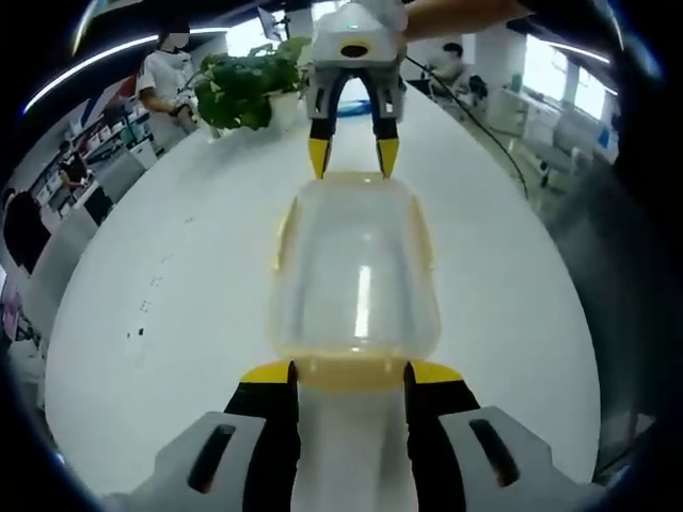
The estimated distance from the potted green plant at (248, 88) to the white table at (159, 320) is 49 cm.
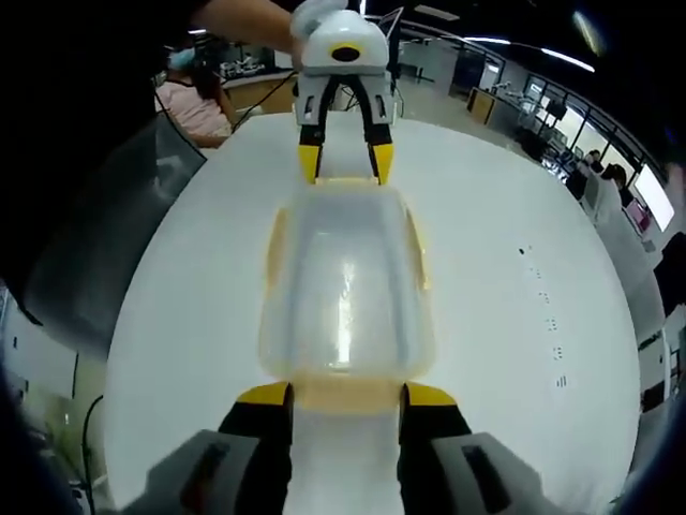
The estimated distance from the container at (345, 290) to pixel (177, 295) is 20 cm.
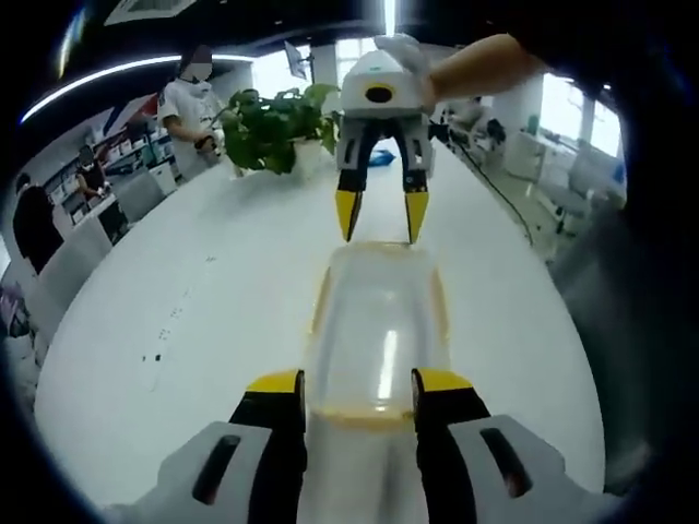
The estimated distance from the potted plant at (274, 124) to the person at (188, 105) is 108 cm.
